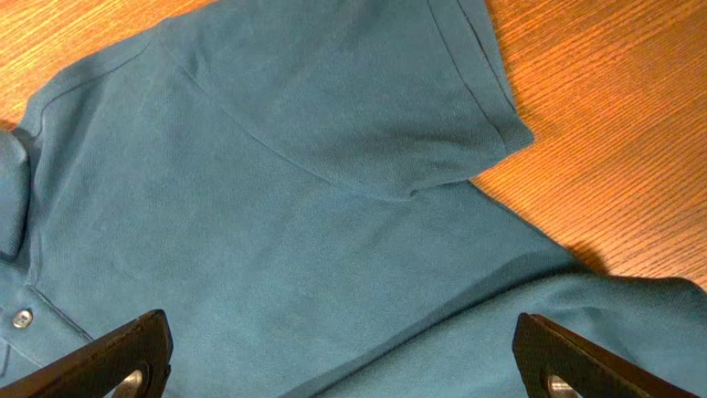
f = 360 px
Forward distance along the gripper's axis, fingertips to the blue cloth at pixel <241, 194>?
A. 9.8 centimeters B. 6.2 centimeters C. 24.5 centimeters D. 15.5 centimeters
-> D
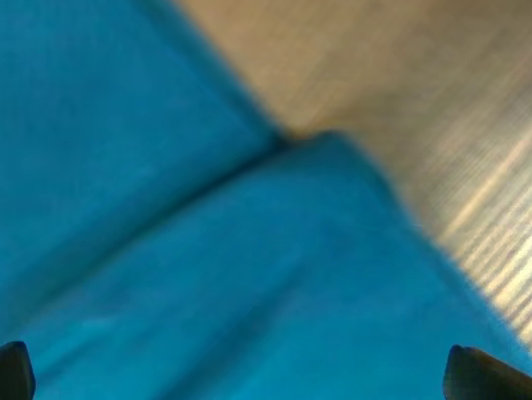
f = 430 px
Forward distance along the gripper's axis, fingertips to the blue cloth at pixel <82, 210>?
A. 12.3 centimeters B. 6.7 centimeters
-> A
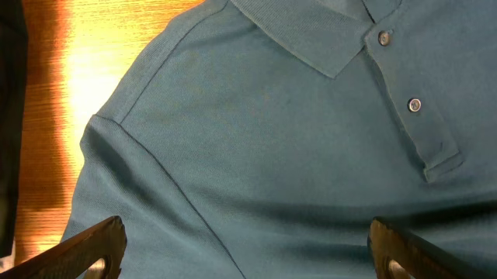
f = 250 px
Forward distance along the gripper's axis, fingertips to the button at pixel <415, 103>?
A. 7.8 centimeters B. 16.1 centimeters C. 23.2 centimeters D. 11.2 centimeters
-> D
